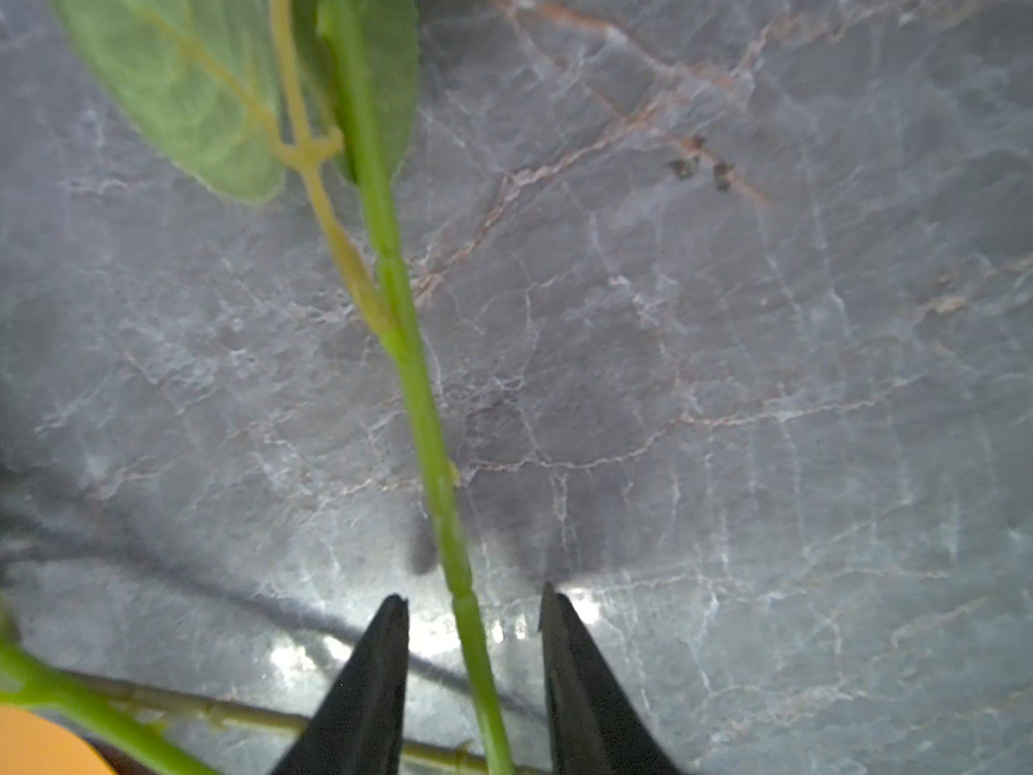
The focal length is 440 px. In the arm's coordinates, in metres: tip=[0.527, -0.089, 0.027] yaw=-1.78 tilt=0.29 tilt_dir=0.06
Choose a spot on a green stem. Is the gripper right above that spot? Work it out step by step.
Green stem: pixel (417, 398)
Where the gripper would land: (471, 588)
Offset right in the picture ≈ -0.011 m
Offset up in the picture ≈ 0.044 m
Picture right, in the arm's axes = (cos(yaw), sin(yaw)) = (cos(-1.78), sin(-1.78)) = (-0.208, -0.978)
Picture up, in the arm's axes = (-sin(yaw), cos(yaw)) = (0.978, -0.208)
Move = offset right × picture right + offset up × picture up = -0.011 × (-0.208, -0.978) + 0.044 × (0.978, -0.208) = (0.045, 0.002) m
New position = tip + move = (0.527, -0.089) + (0.045, 0.002) = (0.572, -0.087) m
Distance to move = √(0.045² + 0.002²) = 0.045 m
Lined up (within 0.02 m)? 0.045 ≥ 0.02, so no
